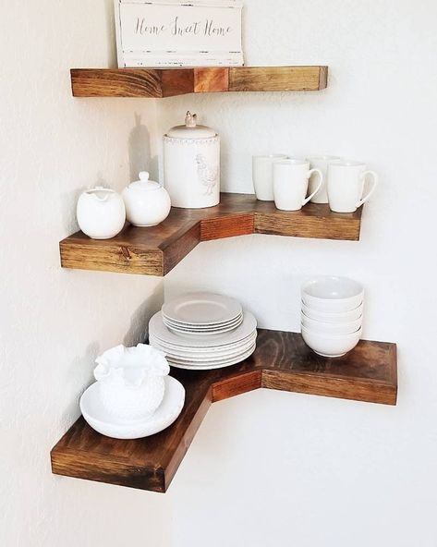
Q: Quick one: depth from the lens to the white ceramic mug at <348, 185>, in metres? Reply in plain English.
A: 2.19 metres or so.
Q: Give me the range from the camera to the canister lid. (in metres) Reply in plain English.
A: The depth is 2.24 metres.
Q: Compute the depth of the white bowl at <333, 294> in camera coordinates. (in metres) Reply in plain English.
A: The depth is 2.40 metres.
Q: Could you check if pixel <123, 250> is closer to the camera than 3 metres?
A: yes
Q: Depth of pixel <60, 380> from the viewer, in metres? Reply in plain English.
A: 2.03 metres or so.
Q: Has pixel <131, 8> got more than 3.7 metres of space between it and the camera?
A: no
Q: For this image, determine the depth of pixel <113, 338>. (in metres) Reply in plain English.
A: I'd estimate 2.26 metres.
